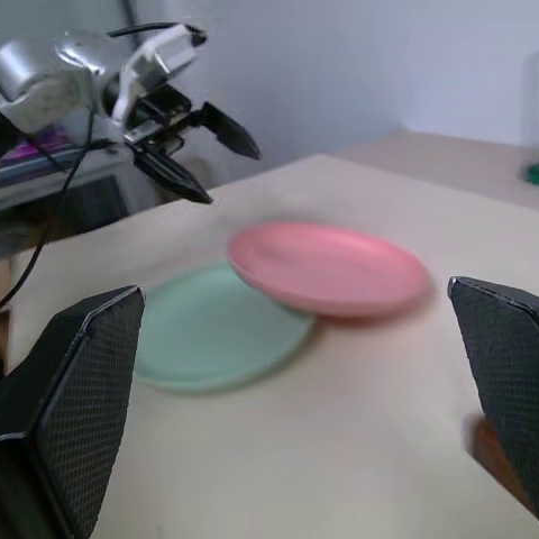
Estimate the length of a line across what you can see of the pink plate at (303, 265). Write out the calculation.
Physical span ≈ 18.1 cm
Endpoints: (228, 250), (426, 290)
Apparent span = √((426 − 228)² + (290 − 250)²) = 202 px
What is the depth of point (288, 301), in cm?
36.7
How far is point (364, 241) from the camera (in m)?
0.497
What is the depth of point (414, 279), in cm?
42.0
